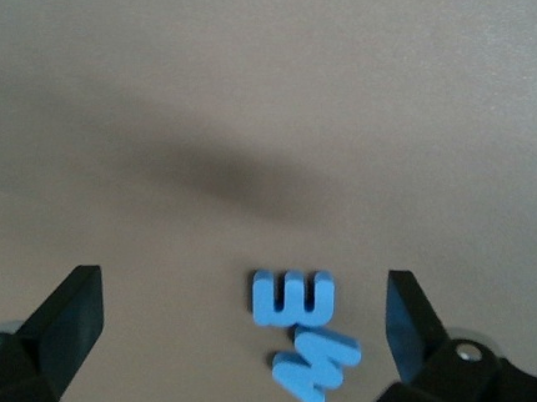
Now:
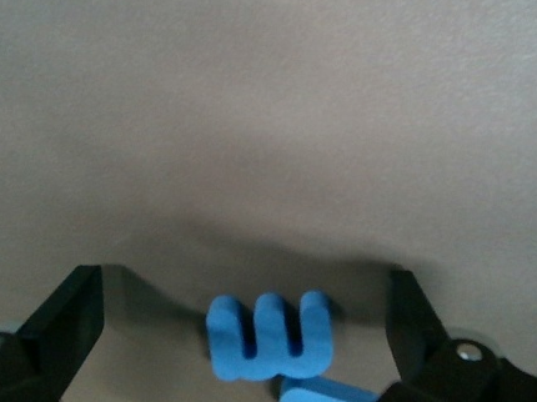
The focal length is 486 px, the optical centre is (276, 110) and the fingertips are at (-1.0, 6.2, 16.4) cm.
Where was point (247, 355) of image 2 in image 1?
[277, 309]
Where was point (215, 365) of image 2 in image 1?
[255, 314]
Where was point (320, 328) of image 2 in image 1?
[327, 294]
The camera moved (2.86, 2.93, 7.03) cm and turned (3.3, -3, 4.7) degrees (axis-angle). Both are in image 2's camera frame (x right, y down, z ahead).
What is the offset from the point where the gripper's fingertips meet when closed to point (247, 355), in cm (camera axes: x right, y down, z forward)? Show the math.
Match in image 1: (277, 309)
Lens distortion: small
Without the rotation = (277, 309) rotated by (-3.3, 3, -4.7) degrees = (321, 341)
Parallax in x = 321 - 247 = 74 px
Pixels from centre = 321 - 276 = 45 px
Depth = (focal length × move right - pixels from centre × move ahead) / parallax = (486 × 2.86 - 45 × 7.03) / 74 = (1389.96 - 316.35) / 74 = 1073.61 / 74 = 14.5 cm
Right of the camera = (x - centre x) × depth / focal length = (247 - 276) × 14.5 / 486 = -0.9 cm
Down from the camera = (y - centre y) × depth / focal length = (355 - 110) × 14.5 / 486 = 7.3 cm
Offset = (right, down, depth) - fingertips = (-0.9, 7.3, 14.5) - (-1.0, 6.2, 16.4) = (0.1, 1.1, -1.9) cm
Between the fingers? yes
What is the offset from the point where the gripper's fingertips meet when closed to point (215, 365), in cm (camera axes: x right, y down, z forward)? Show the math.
Match in image 1: (255, 314)
Lens distortion: small
Without the rotation = (255, 314) rotated by (-3.3, 3, -4.7) degrees = (299, 348)
Parallax in x = 299 - 215 = 84 px
Pixels from centre = 299 - 276 = 23 px
Depth = (focal length × move right - pixels from centre × move ahead) / parallax = (486 × 2.86 - 23 × 7.03) / 84 = (1389.96 - 161.69) / 84 = 1228.27 / 84 = 14.6 cm
Right of the camera = (x - centre x) × depth / focal length = (215 - 276) × 14.6 / 486 = -1.8 cm
Down from the camera = (y - centre y) × depth / focal length = (365 - 110) × 14.6 / 486 = 7.7 cm
Offset = (right, down, depth) - fingertips = (-1.8, 7.7, 14.6) - (-1.0, 6.2, 16.4) = (-0.8, 1.5, -1.8) cm
Between the fingers? maybe
